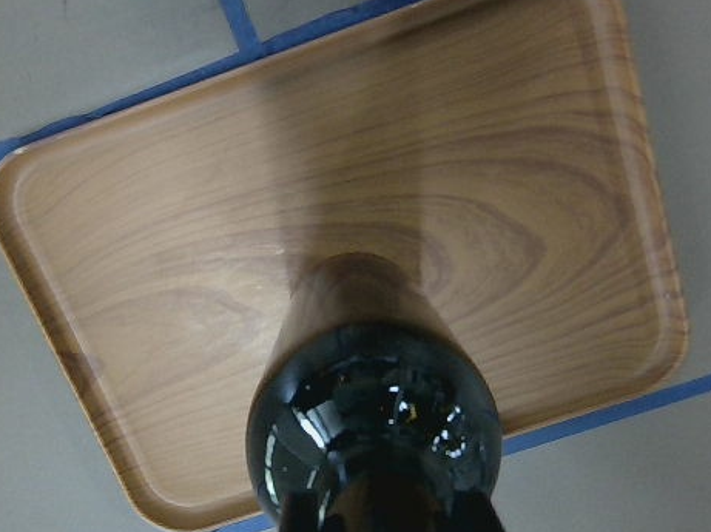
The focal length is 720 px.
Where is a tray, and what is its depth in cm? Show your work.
Position in the image: (457, 136)
Opposite edges: (60, 363), (651, 155)
Apparent span = √((651 − 60)² + (363 − 155)²) = 627 px
Real span ≈ 31.6 cm
Depth = focal length × real span / apparent span = 720 × 31.6 / 627 = 36.3 cm
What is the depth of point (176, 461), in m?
0.395
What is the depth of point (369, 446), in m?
0.178
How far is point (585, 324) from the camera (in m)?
0.375
